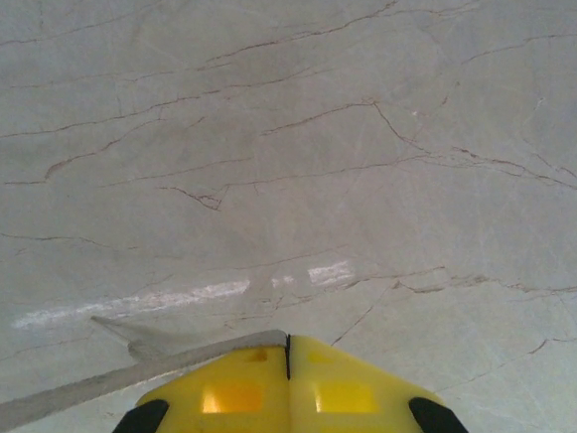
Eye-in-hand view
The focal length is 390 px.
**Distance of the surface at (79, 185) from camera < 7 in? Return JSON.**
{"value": true}

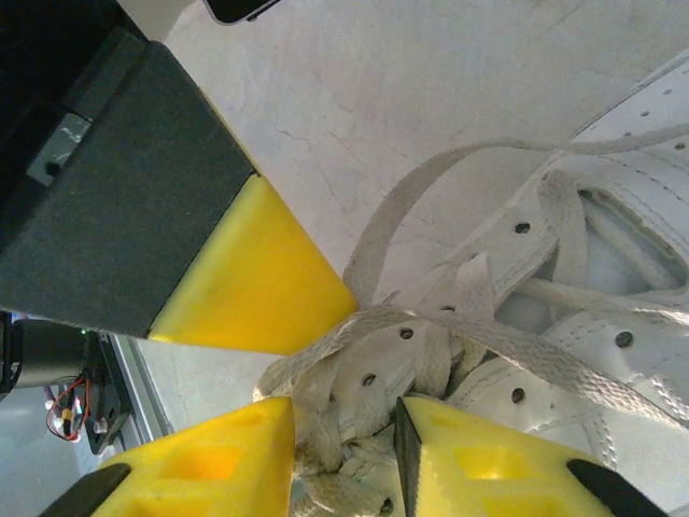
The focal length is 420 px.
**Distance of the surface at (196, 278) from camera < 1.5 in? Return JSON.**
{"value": false}

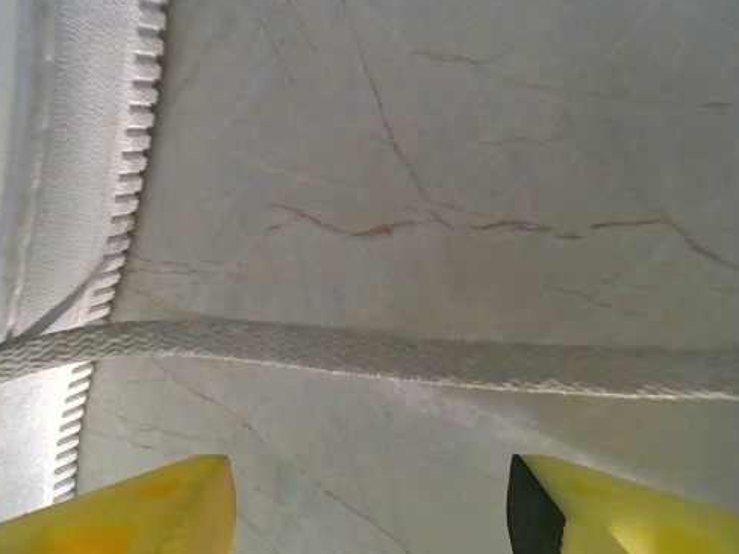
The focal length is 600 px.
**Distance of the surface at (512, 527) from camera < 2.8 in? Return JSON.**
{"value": false}

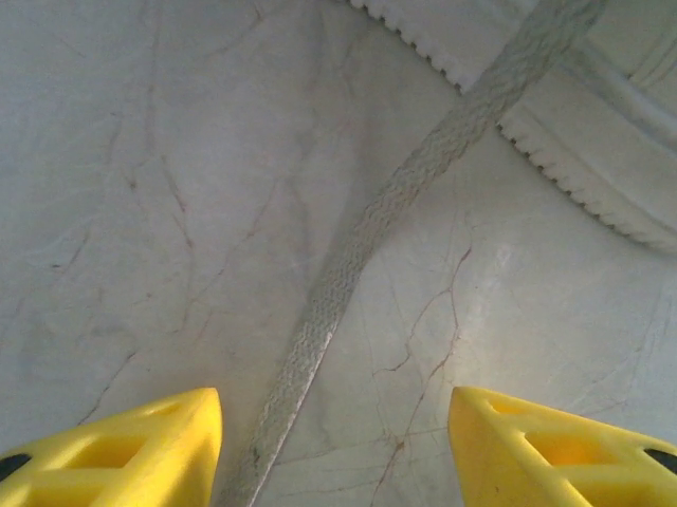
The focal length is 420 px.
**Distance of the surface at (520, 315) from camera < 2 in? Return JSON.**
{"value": false}

